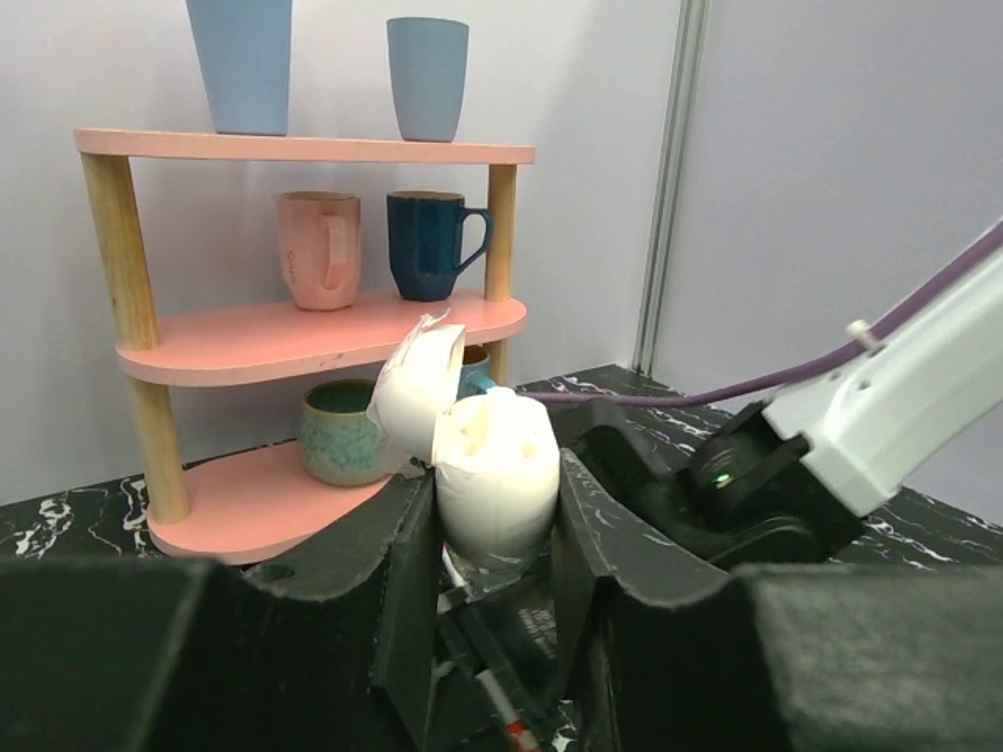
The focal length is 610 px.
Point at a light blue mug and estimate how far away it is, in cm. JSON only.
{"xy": [427, 46], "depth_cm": 55.4}
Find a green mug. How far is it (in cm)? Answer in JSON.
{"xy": [342, 447], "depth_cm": 59.0}
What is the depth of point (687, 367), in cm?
105.3
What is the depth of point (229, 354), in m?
0.490
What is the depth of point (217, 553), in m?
0.518
